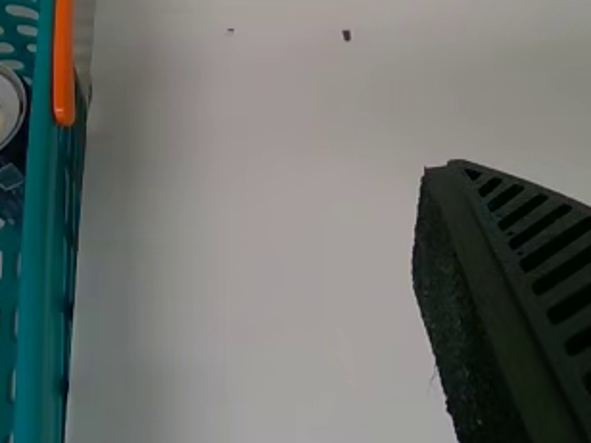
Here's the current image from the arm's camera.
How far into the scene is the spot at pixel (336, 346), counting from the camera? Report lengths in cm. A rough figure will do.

33 centimeters

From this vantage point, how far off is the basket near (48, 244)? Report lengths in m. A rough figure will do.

0.28 meters

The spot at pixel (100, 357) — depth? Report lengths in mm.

326 millimeters

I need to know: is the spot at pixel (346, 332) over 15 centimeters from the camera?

Yes

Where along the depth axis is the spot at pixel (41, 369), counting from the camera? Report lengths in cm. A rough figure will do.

27 centimeters

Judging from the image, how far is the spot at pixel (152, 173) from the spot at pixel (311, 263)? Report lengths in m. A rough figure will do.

0.08 meters

